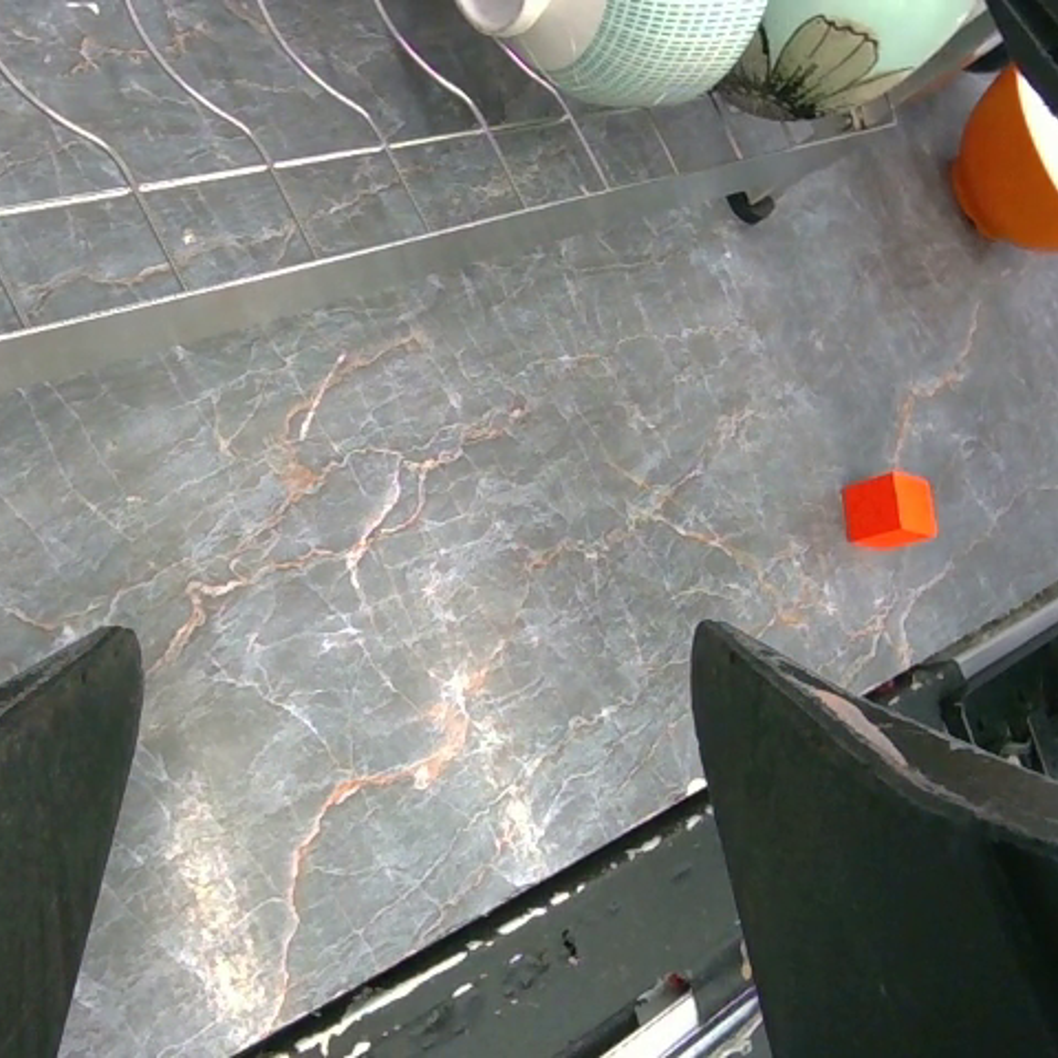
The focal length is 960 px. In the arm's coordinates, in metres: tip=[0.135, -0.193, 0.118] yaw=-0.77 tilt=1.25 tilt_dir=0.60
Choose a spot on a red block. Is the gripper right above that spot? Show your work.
Red block: pixel (887, 501)
Spot straight below the gripper: (188, 724)
Error right in the picture ≈ 0.281 m
Error up in the picture ≈ 0.102 m
Picture right, in the arm's axes = (cos(yaw), sin(yaw)) = (cos(-0.77), sin(-0.77)) = (0.718, -0.696)
Picture up, in the arm's axes = (-sin(yaw), cos(yaw)) = (0.696, 0.718)
Move = error right × picture right + error up × picture up = 0.281 × (0.718, -0.696) + 0.102 × (0.696, 0.718) = (0.273, -0.122) m
Target = tip + move = (0.135, -0.193) + (0.273, -0.122) = (0.408, -0.315) m
Distance to move = √(0.273² + (-0.122)²) = 0.299 m
Lined up (within 0.02 m)? 0.299 ≥ 0.02, so no
